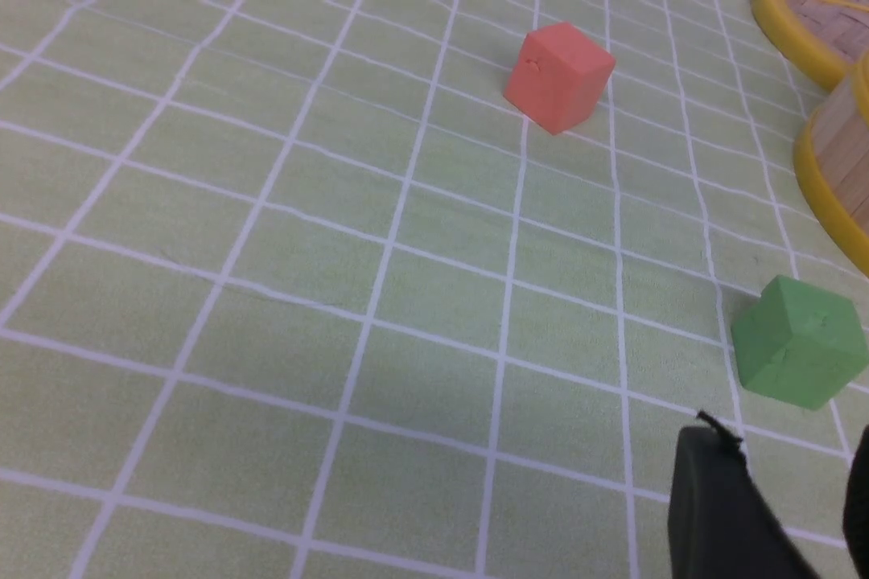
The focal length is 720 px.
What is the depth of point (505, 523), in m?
0.216
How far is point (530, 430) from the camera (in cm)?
24.1
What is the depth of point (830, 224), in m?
0.396
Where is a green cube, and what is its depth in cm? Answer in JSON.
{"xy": [800, 340], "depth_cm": 27.1}
